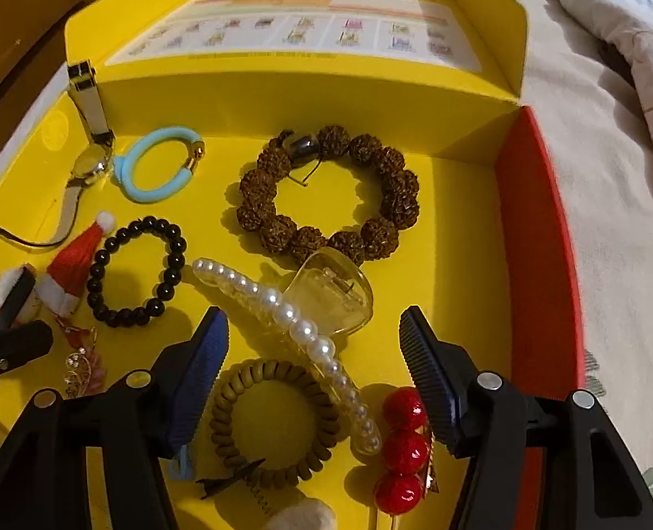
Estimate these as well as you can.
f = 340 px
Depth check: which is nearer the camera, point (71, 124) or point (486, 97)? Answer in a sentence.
The nearer one is point (486, 97).
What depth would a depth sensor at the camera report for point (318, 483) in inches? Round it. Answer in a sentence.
The depth is 5 in.
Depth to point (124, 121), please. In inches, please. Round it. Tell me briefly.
8 in.
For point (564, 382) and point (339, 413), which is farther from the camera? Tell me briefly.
Point (339, 413).
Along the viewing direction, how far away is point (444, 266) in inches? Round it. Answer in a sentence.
It's 7 in away.
